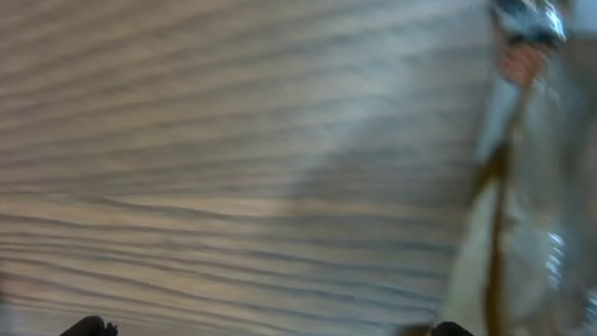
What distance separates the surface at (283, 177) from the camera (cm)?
Roughly 16.3cm.
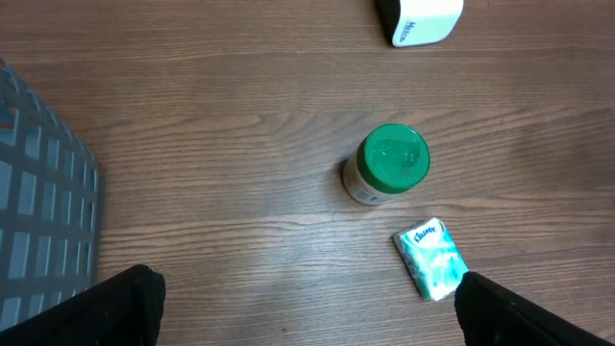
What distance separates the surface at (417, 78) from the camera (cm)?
Roughly 42.2cm.
